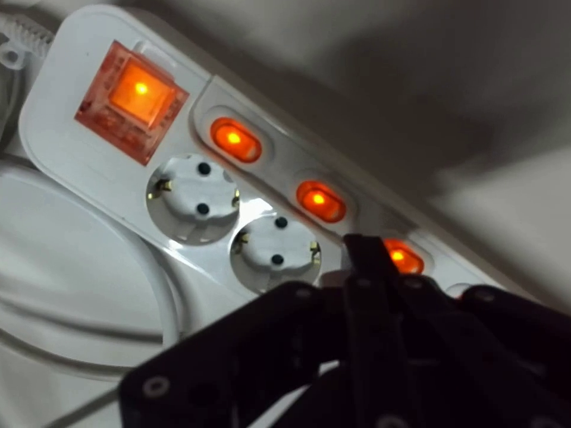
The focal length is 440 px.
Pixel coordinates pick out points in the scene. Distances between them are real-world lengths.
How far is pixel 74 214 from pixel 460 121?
0.641ft

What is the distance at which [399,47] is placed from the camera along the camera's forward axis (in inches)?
7.35

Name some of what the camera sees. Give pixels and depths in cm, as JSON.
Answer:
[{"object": "larger lit main switch", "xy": [140, 98], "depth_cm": 16.6}]

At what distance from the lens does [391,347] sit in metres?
0.092

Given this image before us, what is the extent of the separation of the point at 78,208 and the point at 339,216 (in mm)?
137

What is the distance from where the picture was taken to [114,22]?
156 millimetres

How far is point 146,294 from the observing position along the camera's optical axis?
0.242 metres

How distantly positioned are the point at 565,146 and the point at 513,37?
0.181 feet

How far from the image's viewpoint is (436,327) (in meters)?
0.100

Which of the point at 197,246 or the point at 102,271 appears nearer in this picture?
the point at 197,246

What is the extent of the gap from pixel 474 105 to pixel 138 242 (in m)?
0.174

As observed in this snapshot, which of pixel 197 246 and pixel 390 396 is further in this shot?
pixel 197 246

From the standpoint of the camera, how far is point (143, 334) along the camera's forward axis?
252mm

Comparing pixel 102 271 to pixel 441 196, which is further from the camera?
pixel 102 271

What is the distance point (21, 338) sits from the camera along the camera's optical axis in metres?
0.260

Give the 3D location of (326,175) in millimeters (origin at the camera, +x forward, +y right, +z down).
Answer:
(175, 17, -15)

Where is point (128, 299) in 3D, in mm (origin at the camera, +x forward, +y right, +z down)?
(244, -88, 48)

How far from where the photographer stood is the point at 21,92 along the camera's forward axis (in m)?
0.202
